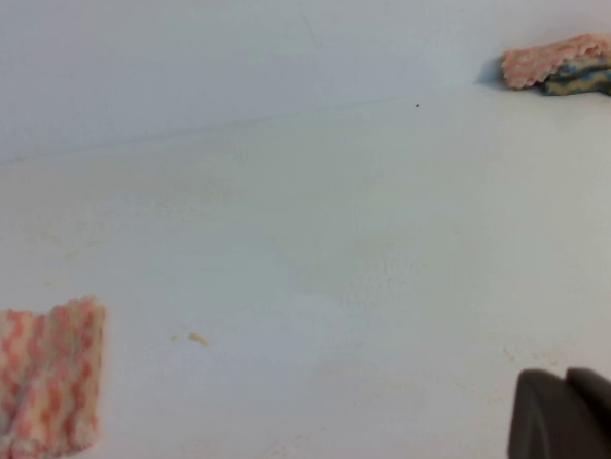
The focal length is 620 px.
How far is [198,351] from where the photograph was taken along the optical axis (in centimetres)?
31.9

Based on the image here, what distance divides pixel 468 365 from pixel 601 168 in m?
0.219

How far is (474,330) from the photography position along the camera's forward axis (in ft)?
1.048

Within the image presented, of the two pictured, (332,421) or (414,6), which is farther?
(414,6)

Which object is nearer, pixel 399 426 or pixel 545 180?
pixel 399 426

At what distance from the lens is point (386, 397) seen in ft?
0.944

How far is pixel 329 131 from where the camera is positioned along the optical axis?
51.6 centimetres

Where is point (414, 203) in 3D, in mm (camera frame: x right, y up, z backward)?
(73, 18, -421)

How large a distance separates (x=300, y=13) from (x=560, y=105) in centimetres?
23.0

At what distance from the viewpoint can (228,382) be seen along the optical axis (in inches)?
11.85

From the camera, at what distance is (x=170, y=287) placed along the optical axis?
36.4 cm

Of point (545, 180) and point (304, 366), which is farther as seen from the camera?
point (545, 180)

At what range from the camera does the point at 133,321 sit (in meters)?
0.342

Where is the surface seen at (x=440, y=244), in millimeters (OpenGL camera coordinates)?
(83, -9, -381)

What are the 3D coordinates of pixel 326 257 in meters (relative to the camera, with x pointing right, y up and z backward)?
(0.013, -0.017, -0.377)

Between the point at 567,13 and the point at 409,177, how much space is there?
0.827 ft

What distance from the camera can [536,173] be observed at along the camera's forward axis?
1.447 feet

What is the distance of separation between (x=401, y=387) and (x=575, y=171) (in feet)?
0.776

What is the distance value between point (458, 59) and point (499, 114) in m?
0.072

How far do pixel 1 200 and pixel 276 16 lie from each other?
0.822 feet

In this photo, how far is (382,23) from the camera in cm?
52.3
